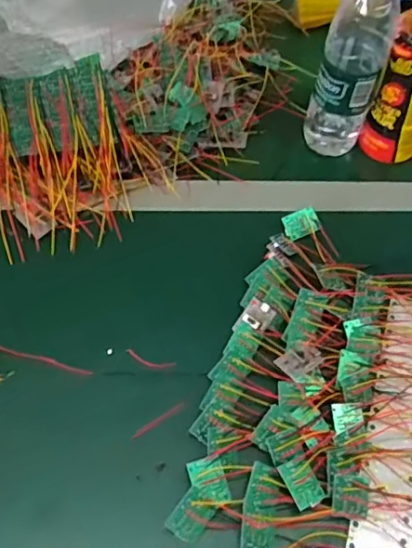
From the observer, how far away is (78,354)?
1.653 feet

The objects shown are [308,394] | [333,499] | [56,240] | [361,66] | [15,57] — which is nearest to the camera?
[333,499]

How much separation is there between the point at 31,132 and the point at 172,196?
0.502 feet

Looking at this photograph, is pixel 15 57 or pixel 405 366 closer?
pixel 405 366

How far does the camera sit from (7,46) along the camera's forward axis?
733mm

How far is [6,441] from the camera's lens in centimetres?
45.5

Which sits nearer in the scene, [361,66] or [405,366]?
[405,366]

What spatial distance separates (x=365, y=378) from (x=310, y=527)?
126mm

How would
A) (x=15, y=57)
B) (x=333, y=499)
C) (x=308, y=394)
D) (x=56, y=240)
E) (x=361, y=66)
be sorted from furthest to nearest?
1. (x=15, y=57)
2. (x=361, y=66)
3. (x=56, y=240)
4. (x=308, y=394)
5. (x=333, y=499)

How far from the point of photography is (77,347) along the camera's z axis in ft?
1.668

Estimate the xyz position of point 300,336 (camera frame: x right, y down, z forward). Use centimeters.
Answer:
(8.3, 5.5, 50.2)

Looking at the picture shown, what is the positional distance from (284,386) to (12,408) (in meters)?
0.221

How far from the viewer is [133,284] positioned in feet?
1.744

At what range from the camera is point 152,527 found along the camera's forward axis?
430 millimetres

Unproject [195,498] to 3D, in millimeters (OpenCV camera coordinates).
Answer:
(-7, 165, 422)

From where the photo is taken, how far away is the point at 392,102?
0.611m

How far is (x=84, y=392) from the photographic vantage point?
47.7 centimetres

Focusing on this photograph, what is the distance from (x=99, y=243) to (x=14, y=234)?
8.0 centimetres

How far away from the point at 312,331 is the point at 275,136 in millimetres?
265

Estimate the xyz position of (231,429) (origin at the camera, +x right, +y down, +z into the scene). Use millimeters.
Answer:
(20, 124, 457)

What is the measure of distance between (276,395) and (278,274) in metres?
0.119

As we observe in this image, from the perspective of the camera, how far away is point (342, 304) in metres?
0.529

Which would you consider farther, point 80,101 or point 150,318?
point 80,101
